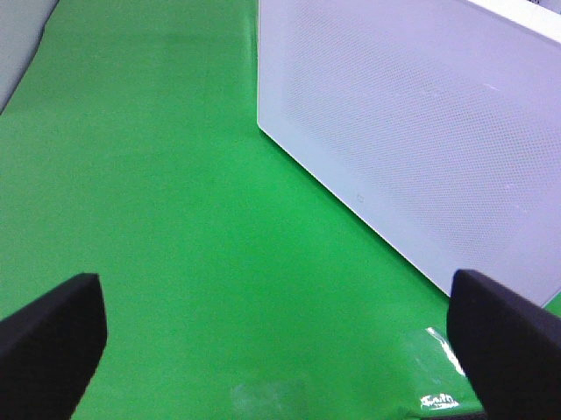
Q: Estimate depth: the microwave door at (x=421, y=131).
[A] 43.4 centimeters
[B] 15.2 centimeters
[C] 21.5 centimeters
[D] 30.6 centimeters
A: [D] 30.6 centimeters
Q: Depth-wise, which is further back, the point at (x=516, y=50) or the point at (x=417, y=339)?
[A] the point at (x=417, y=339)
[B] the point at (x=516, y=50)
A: [A] the point at (x=417, y=339)
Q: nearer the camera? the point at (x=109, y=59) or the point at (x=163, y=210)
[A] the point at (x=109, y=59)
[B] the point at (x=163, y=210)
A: [B] the point at (x=163, y=210)
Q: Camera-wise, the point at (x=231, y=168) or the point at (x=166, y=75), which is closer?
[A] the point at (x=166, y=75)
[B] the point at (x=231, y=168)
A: [B] the point at (x=231, y=168)
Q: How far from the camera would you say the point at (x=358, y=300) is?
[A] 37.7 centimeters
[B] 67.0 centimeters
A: [A] 37.7 centimeters
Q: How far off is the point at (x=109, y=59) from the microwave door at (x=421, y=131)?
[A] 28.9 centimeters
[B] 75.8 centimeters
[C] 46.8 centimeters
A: [C] 46.8 centimeters
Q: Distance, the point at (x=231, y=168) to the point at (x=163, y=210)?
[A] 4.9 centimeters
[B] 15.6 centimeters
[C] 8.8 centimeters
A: [C] 8.8 centimeters
